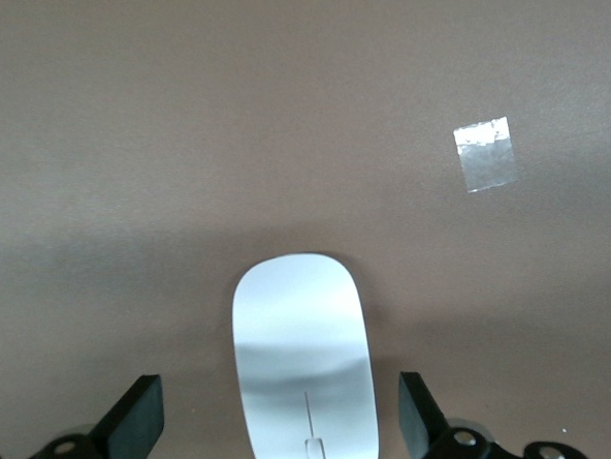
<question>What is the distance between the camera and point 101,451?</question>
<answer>Roughly 4.3 in.</answer>
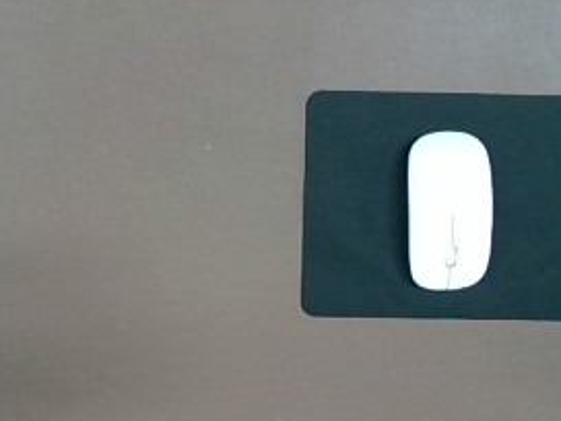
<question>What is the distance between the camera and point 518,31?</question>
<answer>Roughly 22.3 in.</answer>
